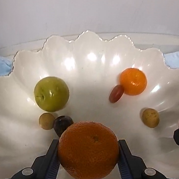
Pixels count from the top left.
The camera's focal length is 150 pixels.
[request] How much is the width of the green apple at (51, 93) (centimetres)?
[reply] 4.7 cm
[request] What depth does the camera see the white scalloped bowl at (176, 83) at (centimetres)?
[reply] 20.4 cm
[request] How far back from the lens is the green apple at (51, 93) (centimetres)?
[reply] 18.6 cm
[request] depth from camera for the large orange at (88, 151)
Report lengths in centimetres.
[reply] 9.2 cm
